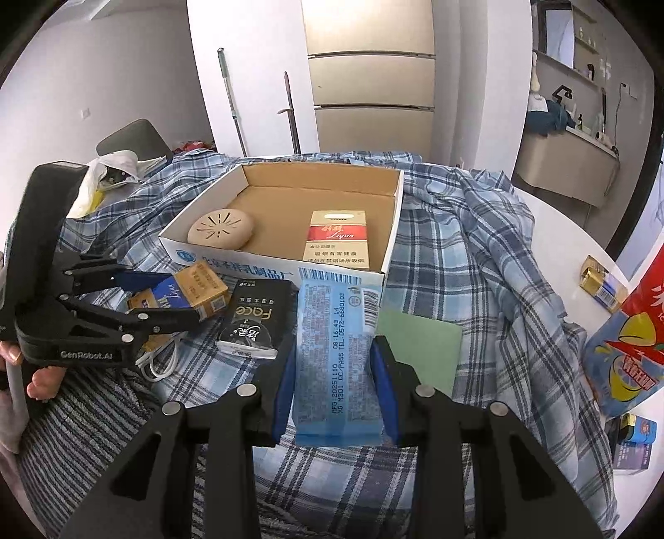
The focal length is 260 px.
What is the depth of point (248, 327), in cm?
17.4
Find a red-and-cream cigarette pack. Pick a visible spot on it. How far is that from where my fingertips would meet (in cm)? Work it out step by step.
Where the fingertips would meet: at (333, 347), depth: about 12.9 cm
Red-and-cream cigarette pack: at (337, 241), depth: about 22.5 cm
Forward = object depth - fingertip depth = 22.5 - 12.9 = 9.6 cm
Right of the fingertips: about 0.4 cm
Down from the fingertips: about -6.8 cm
Straight-line distance = sqrt(forward^2 + right^2 + down^2) = sqrt(9.6^2 + 0.4^2 + (-6.8)^2) = 11.8 cm
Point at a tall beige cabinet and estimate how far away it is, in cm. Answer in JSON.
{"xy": [372, 79], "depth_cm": 79.9}
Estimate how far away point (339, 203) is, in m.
0.311
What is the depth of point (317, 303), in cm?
11.7
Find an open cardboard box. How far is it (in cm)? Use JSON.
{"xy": [274, 261], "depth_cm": 19.6}
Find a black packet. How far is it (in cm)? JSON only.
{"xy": [253, 324], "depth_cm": 17.6}
